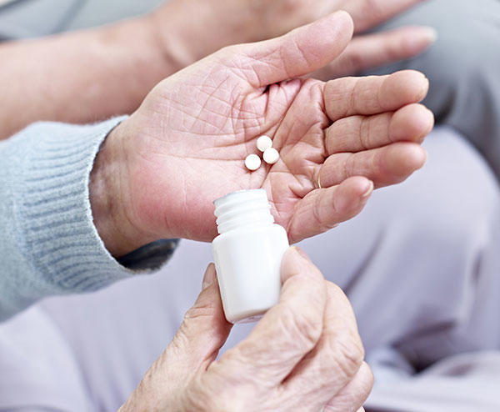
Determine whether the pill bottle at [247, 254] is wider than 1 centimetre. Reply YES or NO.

YES

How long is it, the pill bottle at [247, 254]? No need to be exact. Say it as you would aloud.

Six centimetres

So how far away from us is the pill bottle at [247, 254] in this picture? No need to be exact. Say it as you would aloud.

Thirty-seven centimetres

